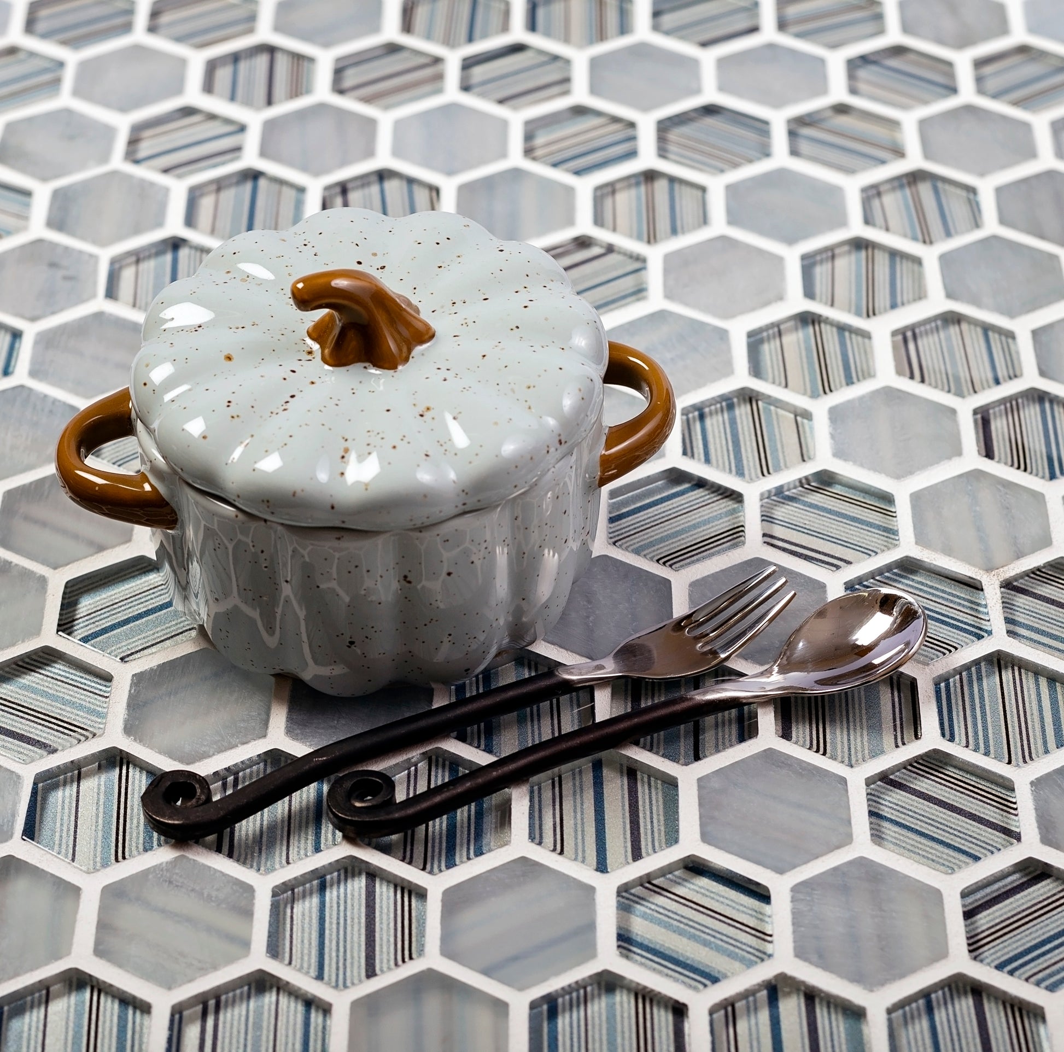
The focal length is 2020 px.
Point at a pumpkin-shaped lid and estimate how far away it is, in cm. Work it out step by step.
Location: (370, 371)
Opposite edges: (131, 384), (603, 358)
Apparent span = sqrt((603 - 131)^2 + (384 - 358)^2) = 473 px
True span ≈ 12.8 cm
Depth = focal length * true span / apparent span = 2020 * 12.8 / 473 = 54.7 cm
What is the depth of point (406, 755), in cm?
58.5
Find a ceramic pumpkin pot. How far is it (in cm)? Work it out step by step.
Location: (372, 447)
Opposite edges: (65, 481), (673, 409)
Apparent span = sqrt((673 - 65)^2 + (481 - 409)^2) = 612 px
True span ≈ 16.7 cm
Depth = focal length * true span / apparent span = 2020 * 16.7 / 612 = 55.1 cm
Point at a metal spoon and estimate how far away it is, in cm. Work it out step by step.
Location: (799, 669)
Opposite edges: (335, 822), (923, 618)
Apparent span = sqrt((923 - 335)^2 + (822 - 618)^2) = 622 px
True span ≈ 18.0 cm
Depth = focal length * true span / apparent span = 2020 * 18.0 / 622 = 58.5 cm
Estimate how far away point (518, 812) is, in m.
0.573
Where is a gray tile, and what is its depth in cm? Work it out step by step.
Location: (175, 922)
Opposite edges: (96, 933), (251, 910)
Apparent span = sqrt((251 - 96)^2 + (933 - 910)^2) = 157 px
True span ≈ 4.3 cm
Depth = focal length * true span / apparent span = 2020 * 4.3 / 157 = 55.3 cm
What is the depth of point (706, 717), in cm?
59.5
